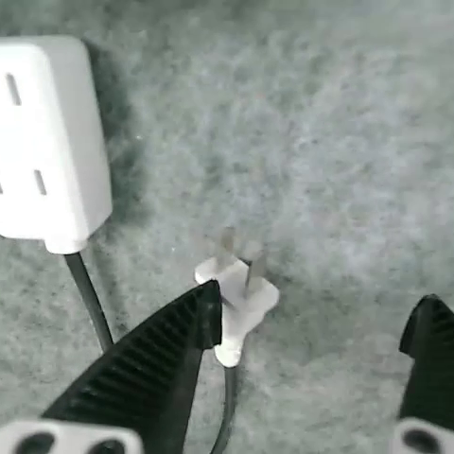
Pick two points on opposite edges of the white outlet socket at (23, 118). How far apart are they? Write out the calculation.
Real size ≈ 5.6 cm
Edges: (8, 37), (47, 247)
Apparent size = sqrt((47 - 8)^2 + (247 - 37)^2) = 214 px
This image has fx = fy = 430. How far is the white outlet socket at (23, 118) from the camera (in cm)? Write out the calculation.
Distance = focal length * real size / apparent size = 430 * 5.6 / 214 = 11.3 cm
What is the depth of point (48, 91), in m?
0.101
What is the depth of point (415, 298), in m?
0.143
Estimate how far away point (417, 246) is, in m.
0.133
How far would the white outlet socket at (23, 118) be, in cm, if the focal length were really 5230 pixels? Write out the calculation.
Distance = focal length * real size / apparent size = 5230 * 5.6 / 214 = 136.9 cm
